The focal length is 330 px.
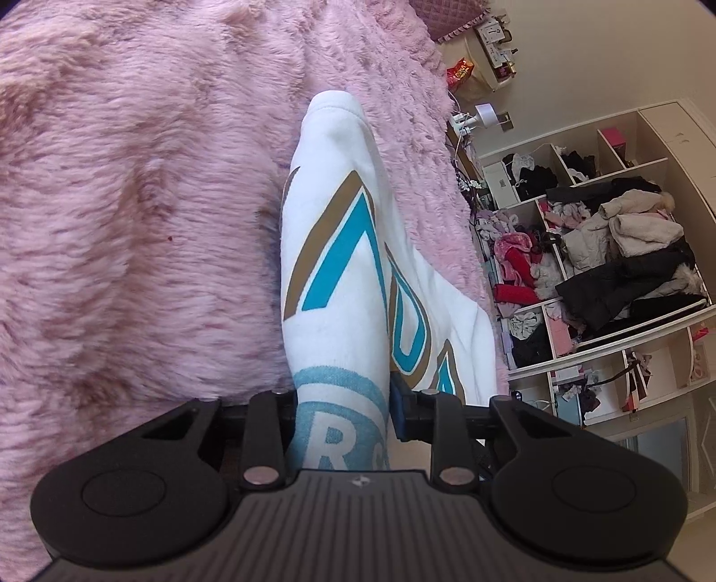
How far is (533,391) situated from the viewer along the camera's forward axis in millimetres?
1902

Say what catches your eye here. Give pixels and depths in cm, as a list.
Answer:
- white garment (340, 250): 11.9 cm
- fluffy pink bed cover (134, 202): 8.5 cm

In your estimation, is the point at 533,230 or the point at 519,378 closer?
the point at 519,378

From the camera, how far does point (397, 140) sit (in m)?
0.41

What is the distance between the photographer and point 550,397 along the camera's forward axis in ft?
5.73

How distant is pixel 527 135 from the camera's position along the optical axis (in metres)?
2.14

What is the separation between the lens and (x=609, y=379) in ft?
4.77

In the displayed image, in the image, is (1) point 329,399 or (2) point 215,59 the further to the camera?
(2) point 215,59

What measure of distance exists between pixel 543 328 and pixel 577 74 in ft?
5.93

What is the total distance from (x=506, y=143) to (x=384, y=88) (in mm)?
2255

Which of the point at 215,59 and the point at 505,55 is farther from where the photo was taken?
the point at 505,55

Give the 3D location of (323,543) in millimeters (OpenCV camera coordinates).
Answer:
(-6, 41, 44)

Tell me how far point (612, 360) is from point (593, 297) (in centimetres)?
42.3

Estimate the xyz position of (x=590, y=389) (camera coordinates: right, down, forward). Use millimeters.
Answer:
(1484, 587, 1692)

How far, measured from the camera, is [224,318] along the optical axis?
10.8 centimetres

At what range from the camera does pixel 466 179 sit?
3.991 feet

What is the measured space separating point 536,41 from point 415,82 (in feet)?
4.73

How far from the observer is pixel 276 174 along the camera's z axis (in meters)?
0.15
